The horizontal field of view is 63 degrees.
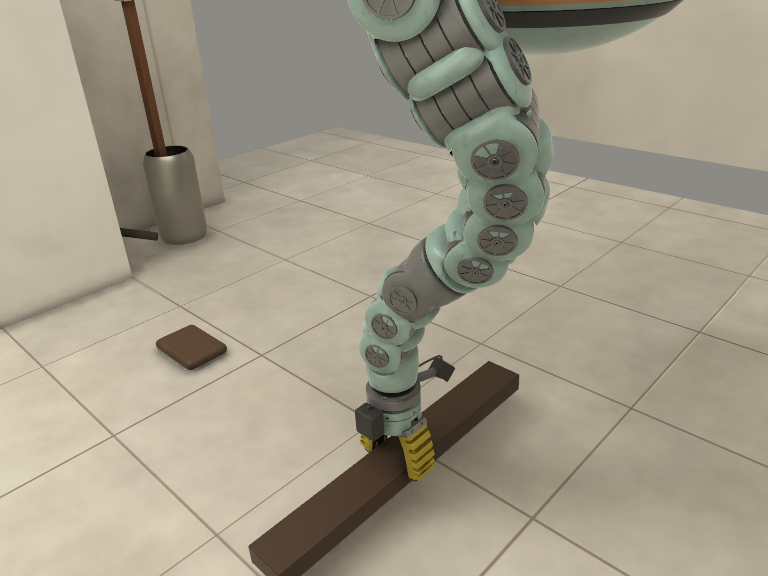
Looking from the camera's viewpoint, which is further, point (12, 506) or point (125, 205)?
point (125, 205)

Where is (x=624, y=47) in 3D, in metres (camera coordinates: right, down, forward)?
(0.828, -0.828, 2.167)

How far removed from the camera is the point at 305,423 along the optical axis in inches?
40.74

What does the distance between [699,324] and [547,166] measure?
86.8 cm

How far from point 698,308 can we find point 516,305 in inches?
14.49

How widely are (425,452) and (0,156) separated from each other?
40.97 inches

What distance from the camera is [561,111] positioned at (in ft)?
7.929

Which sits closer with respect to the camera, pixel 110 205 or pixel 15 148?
pixel 15 148

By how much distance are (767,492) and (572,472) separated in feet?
0.847

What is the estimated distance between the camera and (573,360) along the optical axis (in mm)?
1156

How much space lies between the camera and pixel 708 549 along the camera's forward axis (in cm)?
78.9

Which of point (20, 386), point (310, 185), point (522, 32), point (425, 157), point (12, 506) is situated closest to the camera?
point (522, 32)

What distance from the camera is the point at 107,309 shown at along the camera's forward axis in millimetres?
1405

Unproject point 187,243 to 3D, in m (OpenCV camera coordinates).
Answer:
(-0.533, -0.121, 1.708)

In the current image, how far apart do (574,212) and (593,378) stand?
78.9cm

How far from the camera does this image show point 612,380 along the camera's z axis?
1099 millimetres

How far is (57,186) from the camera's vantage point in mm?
1347

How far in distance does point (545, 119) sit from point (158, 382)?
74.15 inches

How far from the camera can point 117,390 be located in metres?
1.137

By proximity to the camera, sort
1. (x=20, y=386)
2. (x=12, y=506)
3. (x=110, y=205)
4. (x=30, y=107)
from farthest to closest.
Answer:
(x=110, y=205) > (x=30, y=107) > (x=20, y=386) > (x=12, y=506)

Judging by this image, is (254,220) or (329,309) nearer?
(329,309)

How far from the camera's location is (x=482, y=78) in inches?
18.96

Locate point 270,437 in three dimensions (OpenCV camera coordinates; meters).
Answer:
(-0.182, 0.239, 1.009)
